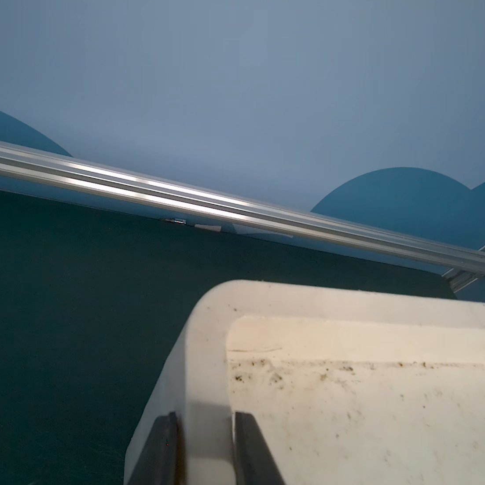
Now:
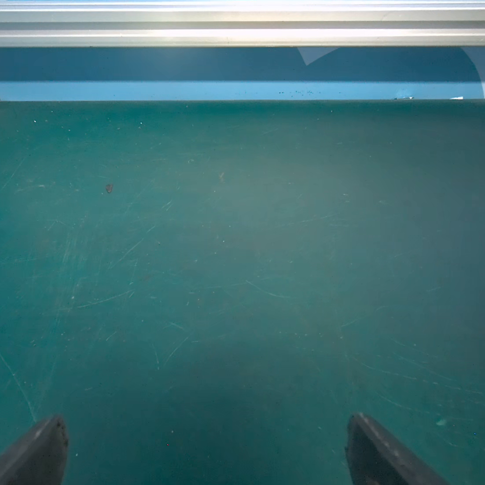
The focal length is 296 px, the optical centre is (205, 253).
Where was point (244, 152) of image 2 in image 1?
[17, 249]
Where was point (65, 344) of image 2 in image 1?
out of view
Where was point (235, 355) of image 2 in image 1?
out of view
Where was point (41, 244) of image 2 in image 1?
out of view
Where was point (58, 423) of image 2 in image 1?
on the gripper
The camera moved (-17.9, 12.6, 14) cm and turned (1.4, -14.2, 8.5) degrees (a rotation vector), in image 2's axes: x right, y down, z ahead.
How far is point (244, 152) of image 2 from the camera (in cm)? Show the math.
Same point in image 1: (17, 249)
Lens distortion: small, but non-square pixels can throw off triangulation
Depth ≈ 29.1 cm
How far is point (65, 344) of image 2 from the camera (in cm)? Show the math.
Same point in image 1: out of view, so can't triangulate
Depth ≈ 17.8 cm
